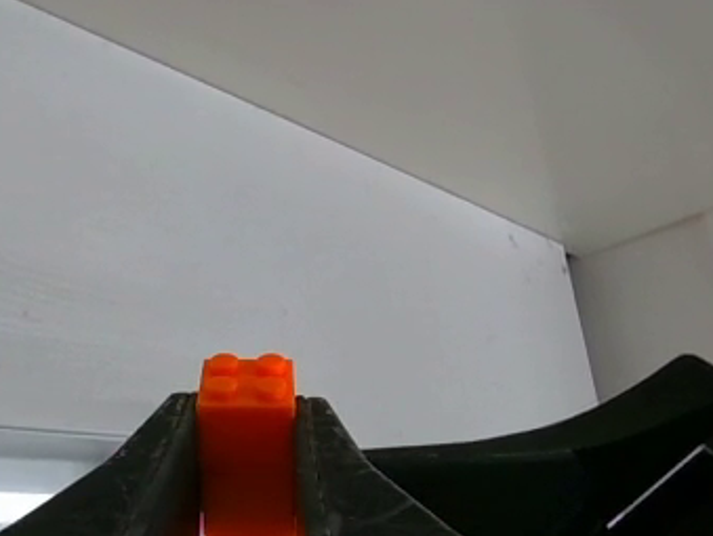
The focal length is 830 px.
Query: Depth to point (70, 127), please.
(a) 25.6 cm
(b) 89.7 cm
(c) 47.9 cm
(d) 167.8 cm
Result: c
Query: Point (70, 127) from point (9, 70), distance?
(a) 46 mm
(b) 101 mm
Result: a
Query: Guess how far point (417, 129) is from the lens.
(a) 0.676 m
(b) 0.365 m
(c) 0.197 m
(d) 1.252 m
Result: a
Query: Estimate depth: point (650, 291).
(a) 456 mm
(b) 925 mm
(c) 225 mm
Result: b
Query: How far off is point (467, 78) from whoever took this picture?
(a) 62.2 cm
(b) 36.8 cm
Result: a
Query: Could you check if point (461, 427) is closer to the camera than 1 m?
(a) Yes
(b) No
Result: a
